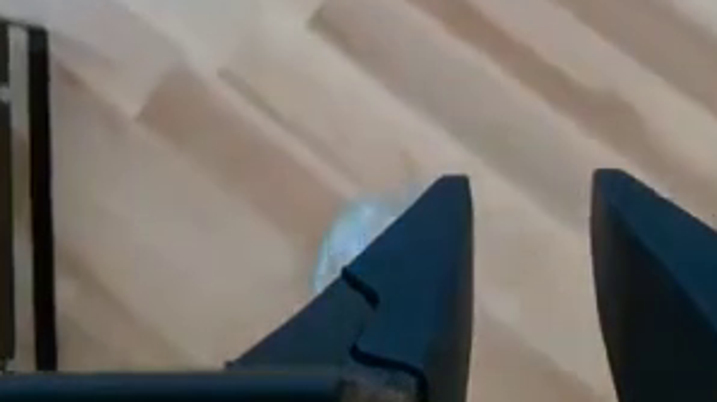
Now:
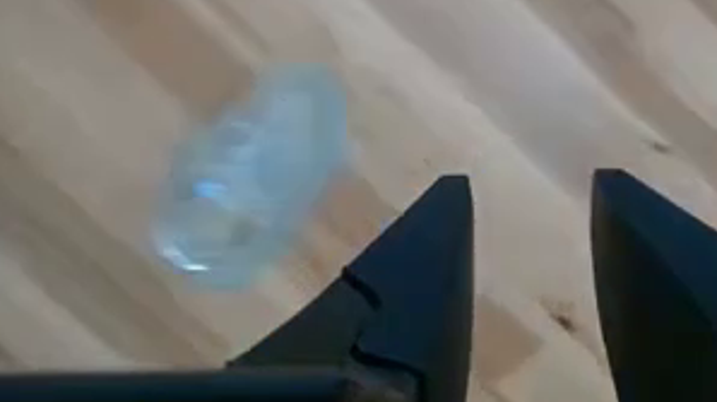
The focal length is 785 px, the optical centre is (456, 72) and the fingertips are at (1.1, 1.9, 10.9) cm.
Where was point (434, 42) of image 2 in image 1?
[494, 153]
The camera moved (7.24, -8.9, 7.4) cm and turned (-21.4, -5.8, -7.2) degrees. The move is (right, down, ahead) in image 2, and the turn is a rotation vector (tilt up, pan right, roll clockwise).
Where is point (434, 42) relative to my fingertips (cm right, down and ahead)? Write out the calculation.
Same point in image 1: (494, 153)
Lens distortion: small
Corrected for the turn = (494, 153) rotated by (21.4, 5.8, 7.2) degrees = (586, -136)
Parallax in y = -136 − 42 = -178 px
Pixels from centre = -136 − 72 = -208 px
Depth = (focal length × move down − pixels from centre × move ahead) / parallax = (785 × (-8.9) − (-208) × 7.4) / (-178) = (-6986.5 − (-1539.2)) / (-178) = -5447.3 / (-178) = 30.6 cm
Right of the camera = (x − centre x) × depth / focal length = (434 − 456) × 30.6 / 785 = -0.9 cm
Down from the camera = (y − centre y) × depth / focal length = (42 − 72) × 30.6 / 785 = -1.2 cm
From the fingertips = (right, down, depth) − fingertips = (-0.9, -1.2, 30.6) − (1.1, 1.9, 10.9) = (-2.0, -3.1, 19.7) cm
Would closing now pinch that exact spot? no
